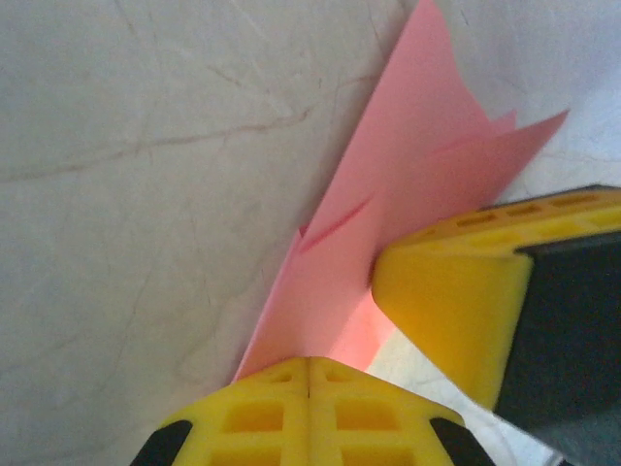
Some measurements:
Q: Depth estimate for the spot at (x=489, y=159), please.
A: 0.125 metres
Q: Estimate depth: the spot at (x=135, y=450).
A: 0.074 metres
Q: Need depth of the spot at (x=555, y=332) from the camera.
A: 0.071 metres
